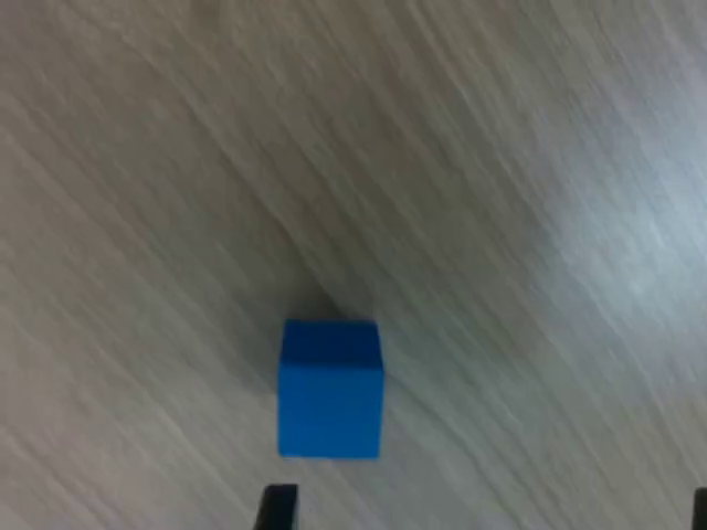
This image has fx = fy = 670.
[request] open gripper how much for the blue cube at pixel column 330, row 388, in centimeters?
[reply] Looks like 2.5 centimeters.
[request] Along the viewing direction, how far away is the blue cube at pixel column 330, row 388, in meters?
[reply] About 0.159 meters from the camera.
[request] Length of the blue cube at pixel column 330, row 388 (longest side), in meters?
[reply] Probably 0.035 meters.
